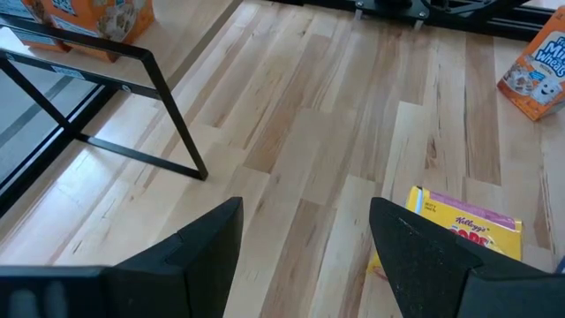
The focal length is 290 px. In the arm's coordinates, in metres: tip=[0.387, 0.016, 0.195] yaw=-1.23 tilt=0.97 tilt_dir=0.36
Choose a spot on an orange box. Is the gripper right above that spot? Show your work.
Orange box: at (532, 82)
Where the gripper would land: (301, 303)
Gap right in the picture ≈ 0.312 m
Gap up in the picture ≈ 0.255 m
Picture right, in the arm's axes = (cos(yaw), sin(yaw)) = (cos(-1.23), sin(-1.23)) = (0.334, -0.942)
Picture up, in the arm's axes = (-sin(yaw), cos(yaw)) = (0.942, 0.334)
Move = gap right × picture right + gap up × picture up = 0.312 × (0.334, -0.942) + 0.255 × (0.942, 0.334) = (0.344, -0.209) m
Target = tip + move = (0.387, 0.016) + (0.344, -0.209) = (0.731, -0.193) m
Length of the move = √(0.344² + (-0.209)²) = 0.403 m
Lined up (within 0.02 m)? 0.403 ≥ 0.02, so no
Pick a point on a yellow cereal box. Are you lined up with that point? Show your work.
Yellow cereal box: at (493, 230)
Where the gripper would land: (301, 303)
Gap right in the picture ≈ 0.122 m
Gap up in the picture ≈ 0.023 m
Picture right, in the arm's axes = (cos(yaw), sin(yaw)) = (cos(-1.23), sin(-1.23)) = (0.334, -0.942)
Picture up, in the arm's axes = (-sin(yaw), cos(yaw)) = (0.942, 0.334)
Move = gap right × picture right + gap up × picture up = 0.122 × (0.334, -0.942) + 0.023 × (0.942, 0.334) = (0.062, -0.107) m
Target = tip + move = (0.387, 0.016) + (0.062, -0.107) = (0.449, -0.091) m
Length of the move = √(0.062² + (-0.107)²) = 0.124 m
Lined up (within 0.02 m)? 0.124 ≥ 0.02, so no
